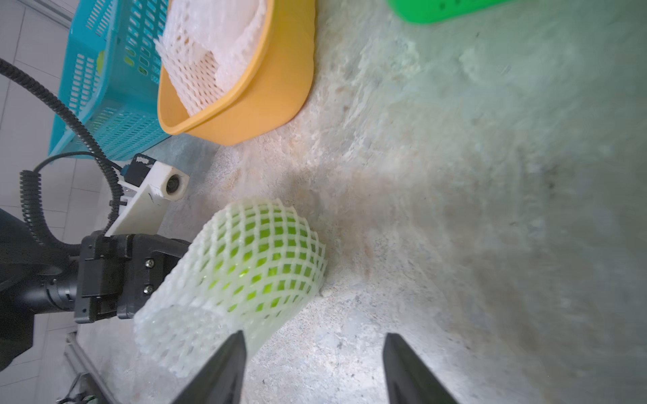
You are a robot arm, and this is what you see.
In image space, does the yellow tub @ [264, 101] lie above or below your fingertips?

above

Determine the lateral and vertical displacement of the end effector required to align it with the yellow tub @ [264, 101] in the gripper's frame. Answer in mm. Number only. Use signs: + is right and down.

[-40, -82]

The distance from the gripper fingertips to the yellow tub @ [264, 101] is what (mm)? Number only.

158

